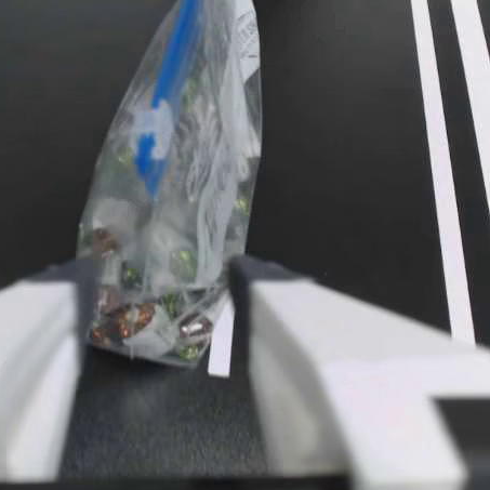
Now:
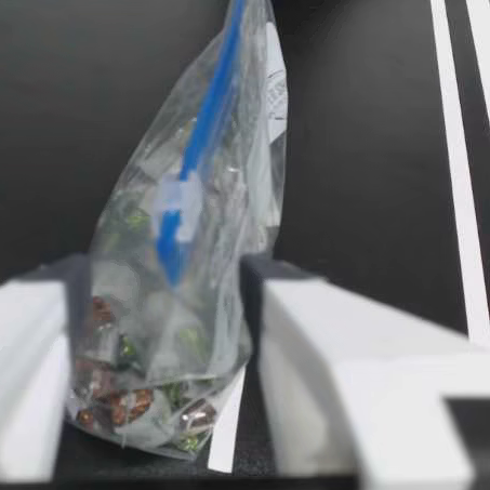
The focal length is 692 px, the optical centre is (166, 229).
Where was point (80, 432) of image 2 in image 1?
[93, 348]
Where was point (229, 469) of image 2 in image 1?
[227, 373]
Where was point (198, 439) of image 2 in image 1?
[198, 348]
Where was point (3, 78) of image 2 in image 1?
out of view
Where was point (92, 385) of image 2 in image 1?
[100, 302]
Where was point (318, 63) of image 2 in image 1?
[295, 1]
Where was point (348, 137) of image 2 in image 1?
[326, 71]
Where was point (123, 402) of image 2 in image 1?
[128, 316]
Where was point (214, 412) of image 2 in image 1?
[210, 324]
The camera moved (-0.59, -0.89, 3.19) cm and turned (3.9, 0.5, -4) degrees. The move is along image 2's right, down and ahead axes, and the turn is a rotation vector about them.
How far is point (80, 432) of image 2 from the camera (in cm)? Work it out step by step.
In image 1: (93, 348)
Lens distortion: small
Corrected for the turn = (93, 348) rotated by (-3.9, -0.5, 4) degrees = (76, 392)
Shift in y = 392 - 432 = -40 px
Pixels from centre = 392 - 229 = 163 px
Depth = (focal length × move down - pixels from centre × move ahead) / shift = (692 × (-0.89) - 163 × 3.19) / (-40) = (-615.88 - 519.97) / (-40) = -1135.85 / (-40) = 28.4 cm
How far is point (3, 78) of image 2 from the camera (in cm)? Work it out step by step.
In image 1: out of view, so can't triangulate
Depth by eye ≈ 41.2 cm
